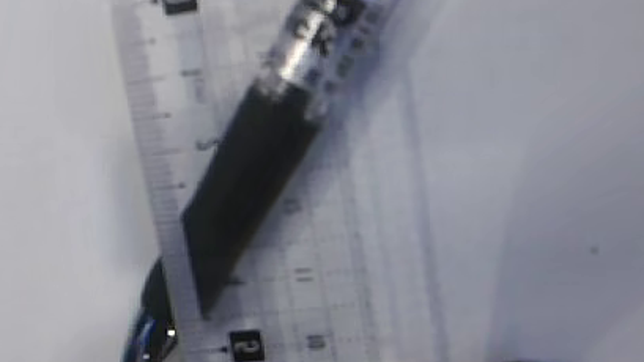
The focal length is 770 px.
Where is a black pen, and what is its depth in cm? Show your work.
Location: (337, 16)
Opposite edges: (266, 62), (338, 101)
Apparent size = sqrt((338 - 266)**2 + (101 - 62)**2) = 82 px
Real size ~ 1.1 cm
Depth = focal length * real size / apparent size = 770 * 1.1 / 82 = 10.3 cm
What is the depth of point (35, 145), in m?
0.127
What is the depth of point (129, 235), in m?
0.127
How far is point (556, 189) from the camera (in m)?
0.112
